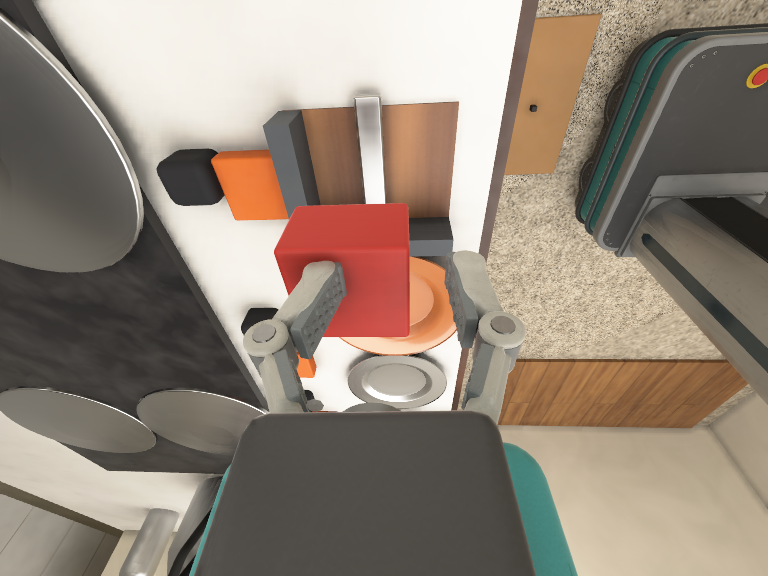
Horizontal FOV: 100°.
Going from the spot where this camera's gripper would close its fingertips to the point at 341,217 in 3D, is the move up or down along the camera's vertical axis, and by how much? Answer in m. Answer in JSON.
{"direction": "up", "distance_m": 0.027}

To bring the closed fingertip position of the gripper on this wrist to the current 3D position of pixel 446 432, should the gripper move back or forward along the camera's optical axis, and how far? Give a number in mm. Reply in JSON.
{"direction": "back", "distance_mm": 83}

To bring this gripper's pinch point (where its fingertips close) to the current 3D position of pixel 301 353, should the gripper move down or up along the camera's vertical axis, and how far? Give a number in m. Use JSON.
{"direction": "down", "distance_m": 0.023}

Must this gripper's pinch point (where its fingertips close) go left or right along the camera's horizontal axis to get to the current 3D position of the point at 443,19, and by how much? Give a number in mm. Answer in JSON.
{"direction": "right", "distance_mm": 33}

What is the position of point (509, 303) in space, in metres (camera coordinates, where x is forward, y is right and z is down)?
(1.618, 0.629, 0.078)

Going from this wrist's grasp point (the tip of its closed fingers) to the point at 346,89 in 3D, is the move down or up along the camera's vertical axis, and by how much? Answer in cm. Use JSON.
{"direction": "up", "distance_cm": 12.9}

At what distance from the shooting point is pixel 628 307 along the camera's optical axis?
1.602 m

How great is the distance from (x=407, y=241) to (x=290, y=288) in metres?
0.050

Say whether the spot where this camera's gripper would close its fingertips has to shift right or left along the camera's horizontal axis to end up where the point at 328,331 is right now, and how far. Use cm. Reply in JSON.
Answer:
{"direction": "left", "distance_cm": 2.6}

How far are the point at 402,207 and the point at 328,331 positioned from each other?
0.208 ft

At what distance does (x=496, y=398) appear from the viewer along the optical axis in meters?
0.078

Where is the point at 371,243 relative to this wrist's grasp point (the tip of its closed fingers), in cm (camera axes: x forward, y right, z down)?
(-0.3, -0.6, -1.4)

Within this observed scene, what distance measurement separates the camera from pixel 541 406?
2.228 meters

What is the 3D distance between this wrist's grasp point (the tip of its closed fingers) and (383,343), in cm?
25.0

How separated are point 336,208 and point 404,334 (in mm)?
63

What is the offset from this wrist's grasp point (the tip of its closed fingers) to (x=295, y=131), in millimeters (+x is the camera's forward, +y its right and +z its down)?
(87, -58, -99)

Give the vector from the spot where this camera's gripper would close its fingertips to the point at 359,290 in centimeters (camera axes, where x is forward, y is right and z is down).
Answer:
(0.8, -1.1, 0.3)

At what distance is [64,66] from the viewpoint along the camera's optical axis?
204 millimetres

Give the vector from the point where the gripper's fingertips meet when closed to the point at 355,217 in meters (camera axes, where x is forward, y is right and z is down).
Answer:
(0.011, -0.013, -0.027)

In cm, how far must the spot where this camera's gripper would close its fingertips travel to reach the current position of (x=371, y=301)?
1.5
